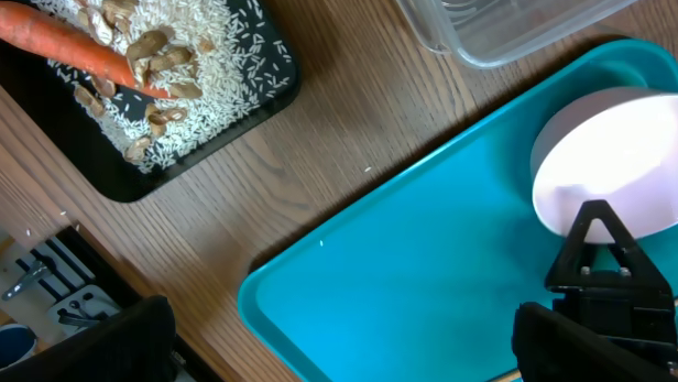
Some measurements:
Prompt: Point to a carrot, then give the depth in centimeters. Write "unknown" for anything that's not in the picture.
Response: <68, 43>, 25.5 cm

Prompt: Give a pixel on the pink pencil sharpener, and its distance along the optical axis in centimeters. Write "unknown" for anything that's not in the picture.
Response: unknown

Prompt: depth of the black tray at <201, 127>
Write "unknown" for anything that's not in the picture.
Response: 29.4 cm

Prompt: Give me the depth of point <673, 113>.
Response: 24.6 cm

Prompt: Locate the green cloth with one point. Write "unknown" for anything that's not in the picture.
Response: unknown

